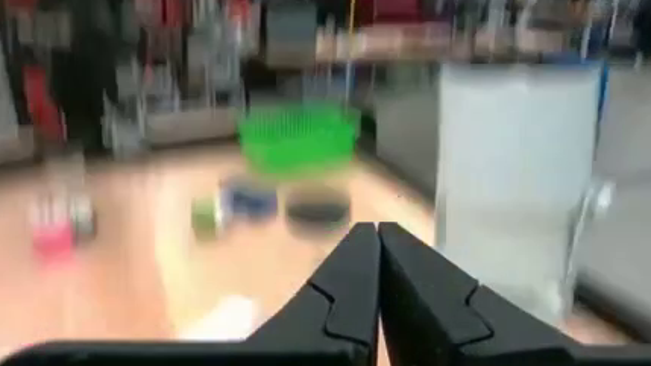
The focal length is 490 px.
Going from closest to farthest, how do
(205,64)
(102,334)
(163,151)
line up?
(102,334) → (163,151) → (205,64)

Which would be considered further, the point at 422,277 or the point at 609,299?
the point at 609,299

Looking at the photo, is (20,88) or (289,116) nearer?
(289,116)

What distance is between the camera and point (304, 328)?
0.062 m

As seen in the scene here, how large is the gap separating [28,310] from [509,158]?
38.2 centimetres

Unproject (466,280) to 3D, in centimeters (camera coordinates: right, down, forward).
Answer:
(2.1, 1.5, 7.5)

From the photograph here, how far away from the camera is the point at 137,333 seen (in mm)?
373

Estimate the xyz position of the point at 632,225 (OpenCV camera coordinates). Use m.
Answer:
(1.383, 0.190, 2.212)

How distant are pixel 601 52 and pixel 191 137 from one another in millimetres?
5447

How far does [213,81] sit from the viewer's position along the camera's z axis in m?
2.254

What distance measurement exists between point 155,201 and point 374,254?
21.34 inches

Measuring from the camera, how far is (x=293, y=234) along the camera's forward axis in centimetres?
51.4

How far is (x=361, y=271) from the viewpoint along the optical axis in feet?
0.261

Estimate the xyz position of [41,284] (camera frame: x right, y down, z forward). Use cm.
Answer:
(-24.5, 8.7, 42.9)

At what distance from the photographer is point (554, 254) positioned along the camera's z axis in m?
0.336

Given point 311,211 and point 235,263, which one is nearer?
point 235,263

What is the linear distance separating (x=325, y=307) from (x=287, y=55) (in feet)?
7.542

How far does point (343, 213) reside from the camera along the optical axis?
555 mm

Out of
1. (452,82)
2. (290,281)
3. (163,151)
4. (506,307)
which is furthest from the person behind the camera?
(163,151)

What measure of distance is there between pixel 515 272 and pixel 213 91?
2098 millimetres

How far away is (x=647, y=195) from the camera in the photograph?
251.0 centimetres

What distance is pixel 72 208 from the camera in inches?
20.01

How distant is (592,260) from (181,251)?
1921 millimetres
